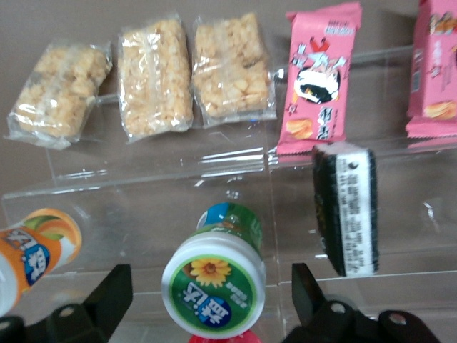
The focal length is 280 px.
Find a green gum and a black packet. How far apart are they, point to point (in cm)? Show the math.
Green gum: at (214, 280), depth ≈ 13.8 cm
Black packet: at (345, 207), depth ≈ 15.3 cm
Offset in the image plane ≈ 8.0 cm
Depth offset = 15.3 − 13.8 = 1.5 cm
Total distance = √(offset in the image plane² + depth offset²) = √(8.0² + 1.5²) = 8.1 cm
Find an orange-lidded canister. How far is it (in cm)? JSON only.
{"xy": [32, 250], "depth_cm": 18.5}
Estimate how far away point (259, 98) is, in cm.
22.9
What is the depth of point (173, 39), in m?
0.26
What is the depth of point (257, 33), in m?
0.25
